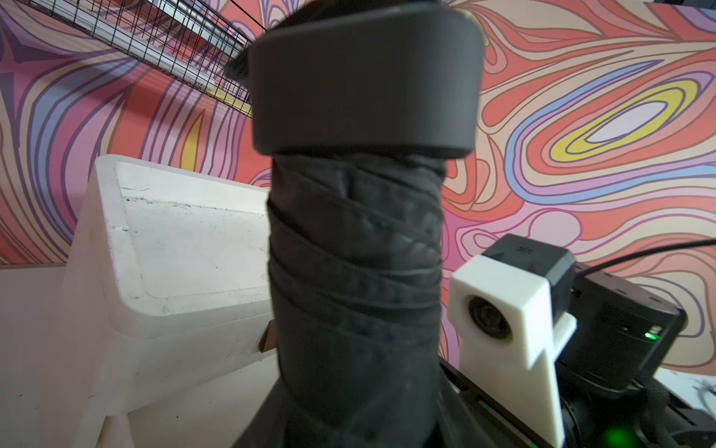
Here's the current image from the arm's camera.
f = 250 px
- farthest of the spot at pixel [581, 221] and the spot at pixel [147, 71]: The spot at pixel [581, 221].
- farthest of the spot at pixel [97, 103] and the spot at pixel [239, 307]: The spot at pixel [97, 103].
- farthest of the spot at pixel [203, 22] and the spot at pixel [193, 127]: The spot at pixel [193, 127].
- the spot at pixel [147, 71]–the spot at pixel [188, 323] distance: 18 in.
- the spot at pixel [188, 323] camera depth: 8 in.
